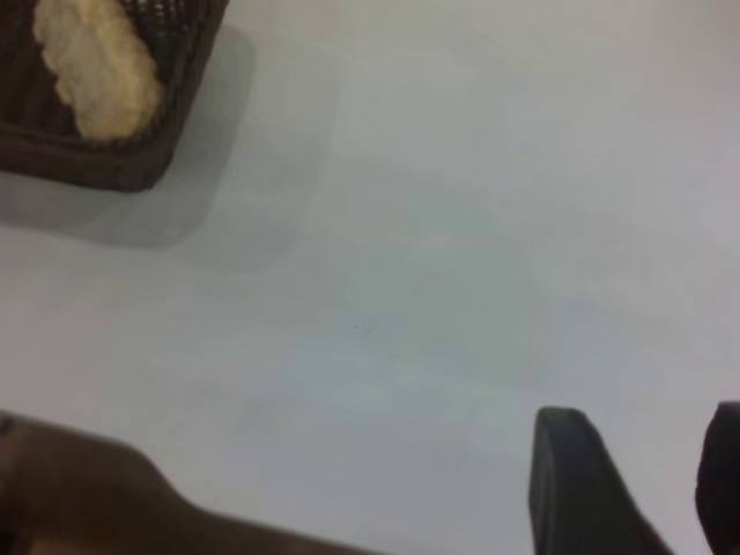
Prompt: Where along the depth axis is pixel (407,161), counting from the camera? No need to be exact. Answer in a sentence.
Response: The distance between the lens and pixel (407,161) is 500 mm.

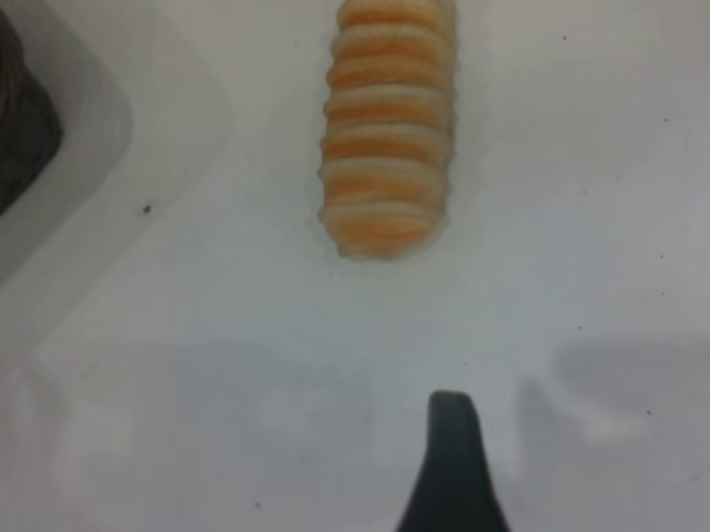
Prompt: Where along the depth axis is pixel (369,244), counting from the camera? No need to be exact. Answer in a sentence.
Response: The distance between the lens and pixel (369,244) is 314 mm.

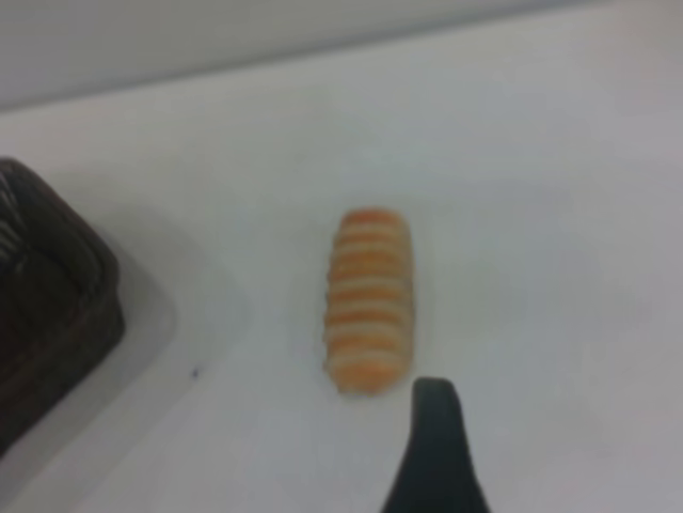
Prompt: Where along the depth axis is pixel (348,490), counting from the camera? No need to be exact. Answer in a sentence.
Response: The distance between the lens and pixel (348,490) is 426 mm.

